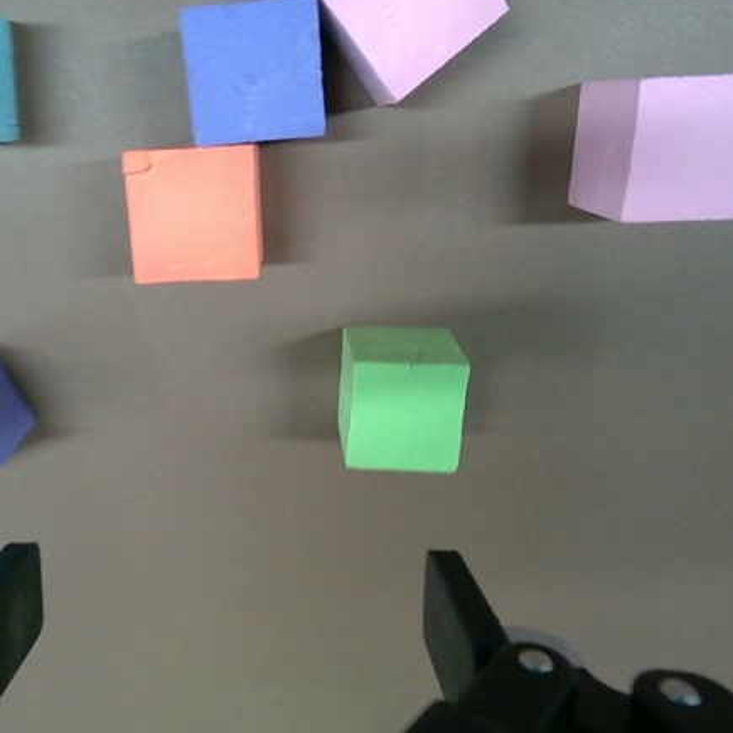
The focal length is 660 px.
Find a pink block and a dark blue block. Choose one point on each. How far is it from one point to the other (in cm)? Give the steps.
Pink block: pixel (668, 150), depth ≈ 29.2 cm
Dark blue block: pixel (253, 54), depth ≈ 28.2 cm
Gap across the image ≈ 19.0 cm
Depth gap = 29.2 − 28.2 = 1.0 cm
Distance = √(gap across the image² + depth gap²) = √(19.0² + 1.0²) = 19.0 cm
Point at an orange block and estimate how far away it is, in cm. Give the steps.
Pixel: (192, 197)
Opposite edges: (190, 149), (197, 280)
Apparent span = √((197 − 190)² + (280 − 149)²) = 131 px
Actual span ≈ 6.1 cm
Distance from the camera = focal length × actual span / apparent span = 660 × 6.1 / 131 = 30.7 cm
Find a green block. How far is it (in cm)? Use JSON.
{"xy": [401, 374], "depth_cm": 32.7}
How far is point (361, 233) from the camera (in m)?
0.365
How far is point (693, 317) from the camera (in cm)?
37.8
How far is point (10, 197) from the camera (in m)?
0.361
